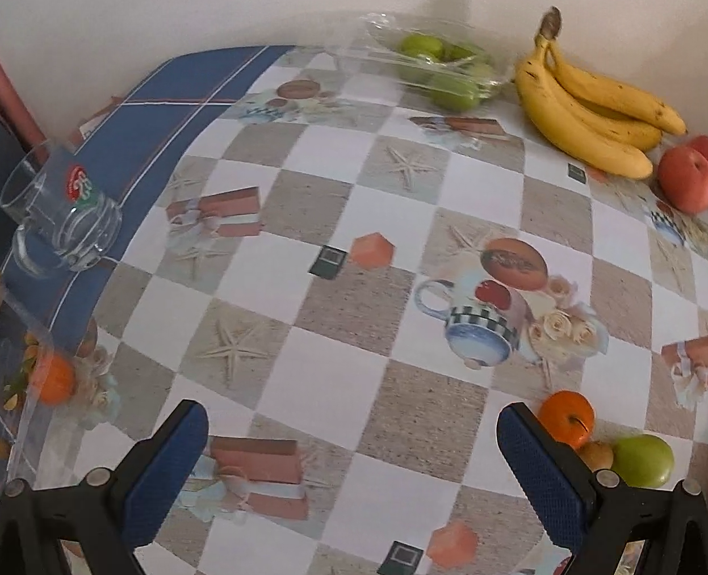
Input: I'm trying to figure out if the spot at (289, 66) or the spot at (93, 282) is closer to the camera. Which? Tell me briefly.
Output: I'd say the spot at (93, 282).
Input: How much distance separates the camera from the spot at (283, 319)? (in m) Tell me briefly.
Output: I'd say 0.230m.
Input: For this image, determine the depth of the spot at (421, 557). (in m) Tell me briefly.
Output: It's 0.156m away.
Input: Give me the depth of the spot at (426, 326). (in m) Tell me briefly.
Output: Looks like 0.220m.
